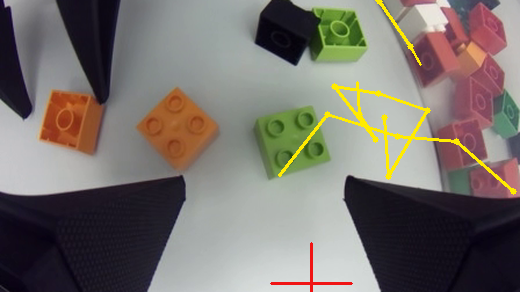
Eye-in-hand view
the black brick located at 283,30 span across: 3.1cm
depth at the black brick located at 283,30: 14.3cm
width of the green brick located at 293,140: 3.2cm
